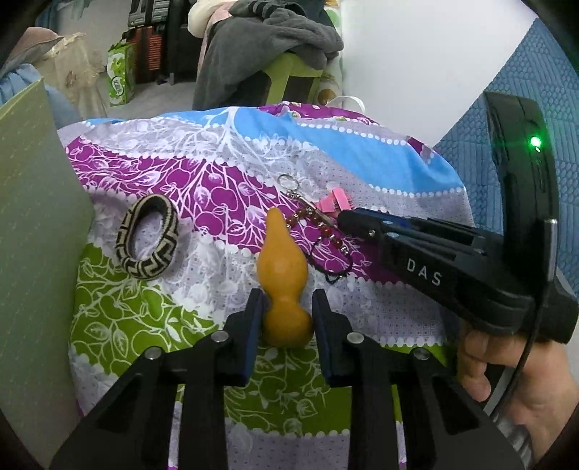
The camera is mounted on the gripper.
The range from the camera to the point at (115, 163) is 13.7 centimetres.
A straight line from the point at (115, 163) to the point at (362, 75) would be 69.4 centimetres long.
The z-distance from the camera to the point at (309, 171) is 19.0 centimetres.
